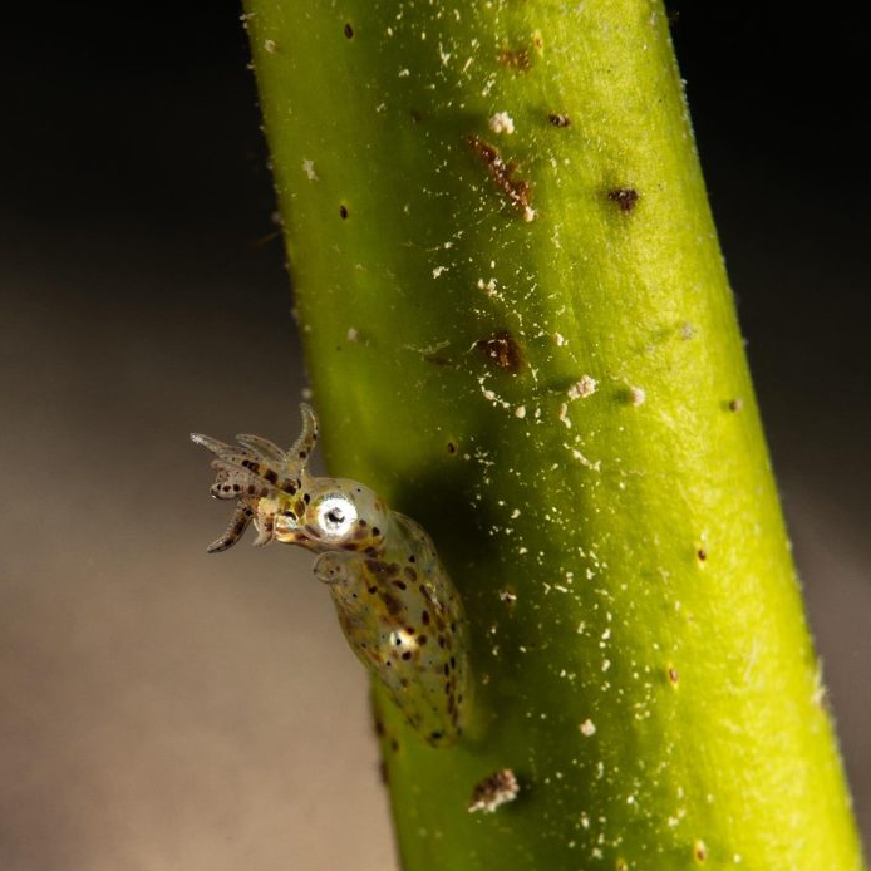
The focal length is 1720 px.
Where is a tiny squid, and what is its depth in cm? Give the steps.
Pixel: (357, 571)
Edge pixels: (244, 436), (467, 699)
Size in the image = sqrt((467 - 244)^2 + (699 - 436)^2) = 345 px
Real size: about 1.1 cm
Distance from the camera = focal length * real size / size in the image = 1720 * 1.1 / 345 = 5.5 cm
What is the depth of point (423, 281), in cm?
5.0
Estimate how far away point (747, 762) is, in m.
0.053
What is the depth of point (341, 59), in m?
0.050
